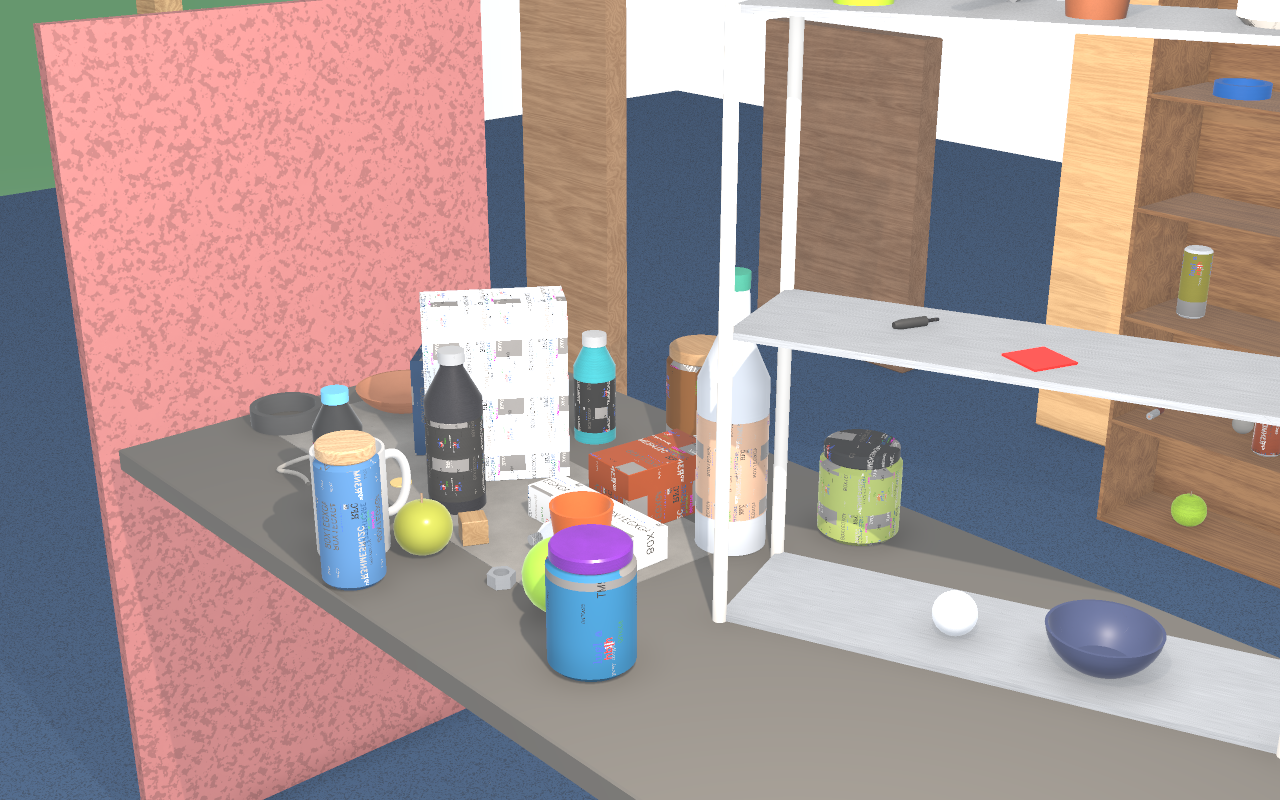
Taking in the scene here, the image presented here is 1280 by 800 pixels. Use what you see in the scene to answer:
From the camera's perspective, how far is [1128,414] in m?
3.053

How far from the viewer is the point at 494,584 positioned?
1.544 meters

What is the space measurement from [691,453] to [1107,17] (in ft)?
2.261

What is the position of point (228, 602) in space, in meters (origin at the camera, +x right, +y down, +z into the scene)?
(-0.565, 0.278, 2.098)

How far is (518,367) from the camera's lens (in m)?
1.747

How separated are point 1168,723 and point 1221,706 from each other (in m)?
0.058

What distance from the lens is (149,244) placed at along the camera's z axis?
6.167ft

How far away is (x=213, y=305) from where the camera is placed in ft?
6.433

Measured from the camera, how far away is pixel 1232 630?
2694 mm

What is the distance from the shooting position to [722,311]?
1370 mm

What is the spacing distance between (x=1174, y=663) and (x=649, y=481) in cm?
56.3

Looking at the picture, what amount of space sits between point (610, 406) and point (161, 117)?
645 mm

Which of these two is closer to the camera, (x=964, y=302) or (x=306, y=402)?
(x=306, y=402)

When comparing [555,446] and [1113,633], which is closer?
[1113,633]

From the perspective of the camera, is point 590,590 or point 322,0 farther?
point 322,0

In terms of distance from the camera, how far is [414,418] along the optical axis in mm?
1846

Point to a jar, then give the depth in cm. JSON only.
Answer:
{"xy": [859, 487], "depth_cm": 160.8}

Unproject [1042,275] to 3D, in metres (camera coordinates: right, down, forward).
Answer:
(1.249, -0.386, 4.745)
